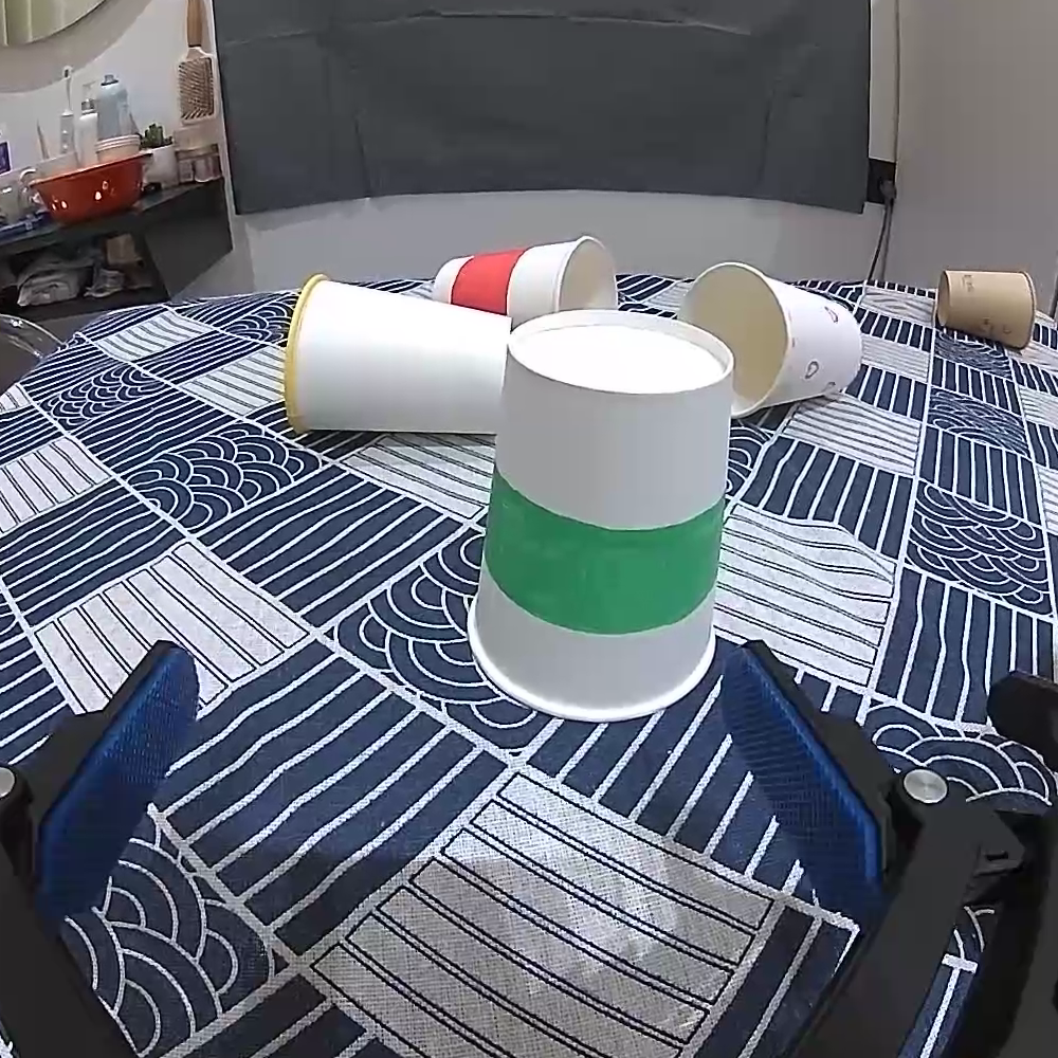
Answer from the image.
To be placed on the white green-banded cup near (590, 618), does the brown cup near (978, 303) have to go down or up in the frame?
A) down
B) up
A
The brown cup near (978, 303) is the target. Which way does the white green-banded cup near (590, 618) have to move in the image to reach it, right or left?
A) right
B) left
A
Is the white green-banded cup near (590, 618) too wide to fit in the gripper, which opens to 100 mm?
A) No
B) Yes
A
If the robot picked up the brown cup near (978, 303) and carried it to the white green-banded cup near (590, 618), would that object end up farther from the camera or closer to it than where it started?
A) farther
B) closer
B
